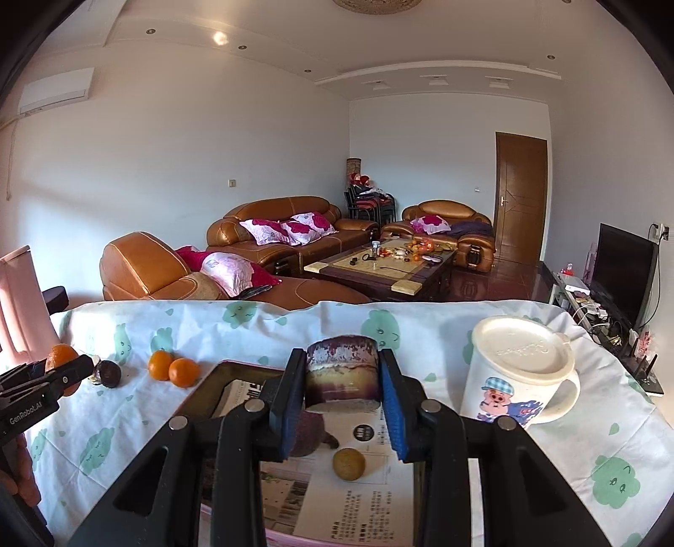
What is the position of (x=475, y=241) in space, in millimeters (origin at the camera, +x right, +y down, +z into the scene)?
(1684, -598, 2871)

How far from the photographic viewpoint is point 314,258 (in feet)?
8.298

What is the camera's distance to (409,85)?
122.12 inches

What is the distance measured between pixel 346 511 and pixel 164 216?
105.55 inches

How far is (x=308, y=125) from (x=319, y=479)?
4.191 metres

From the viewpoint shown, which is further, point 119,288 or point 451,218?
point 451,218

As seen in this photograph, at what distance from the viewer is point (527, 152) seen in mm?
2852

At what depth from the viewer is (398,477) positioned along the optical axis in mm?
162

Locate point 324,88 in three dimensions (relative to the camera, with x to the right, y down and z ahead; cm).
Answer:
(-25.1, -339.3, 337.5)

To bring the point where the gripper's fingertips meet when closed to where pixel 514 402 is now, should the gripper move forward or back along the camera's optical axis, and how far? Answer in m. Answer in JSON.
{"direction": "forward", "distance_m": 0.019}

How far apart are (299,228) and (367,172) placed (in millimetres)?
2339

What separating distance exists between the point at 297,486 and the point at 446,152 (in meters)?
4.509

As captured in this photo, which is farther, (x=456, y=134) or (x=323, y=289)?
(x=456, y=134)

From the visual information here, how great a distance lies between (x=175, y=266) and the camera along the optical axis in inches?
43.02

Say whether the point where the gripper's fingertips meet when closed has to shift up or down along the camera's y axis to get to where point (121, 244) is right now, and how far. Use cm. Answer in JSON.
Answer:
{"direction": "up", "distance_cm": 28.5}

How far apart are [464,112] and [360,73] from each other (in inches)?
70.40

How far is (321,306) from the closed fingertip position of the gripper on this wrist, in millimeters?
197

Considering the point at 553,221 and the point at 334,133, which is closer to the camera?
the point at 553,221

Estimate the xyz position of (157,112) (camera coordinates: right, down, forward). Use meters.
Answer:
(-1.753, -1.700, 1.565)

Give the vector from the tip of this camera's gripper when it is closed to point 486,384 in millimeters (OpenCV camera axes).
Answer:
(112, 36, 38)

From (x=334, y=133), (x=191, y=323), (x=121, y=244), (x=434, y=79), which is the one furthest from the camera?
(x=334, y=133)

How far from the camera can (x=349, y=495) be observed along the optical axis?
0.150m

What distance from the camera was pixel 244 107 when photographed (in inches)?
94.35

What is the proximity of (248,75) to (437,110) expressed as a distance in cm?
299.3

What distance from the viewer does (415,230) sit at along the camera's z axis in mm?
3344

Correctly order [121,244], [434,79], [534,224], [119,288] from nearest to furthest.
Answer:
[121,244], [119,288], [434,79], [534,224]

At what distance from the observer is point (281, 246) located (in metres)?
2.284
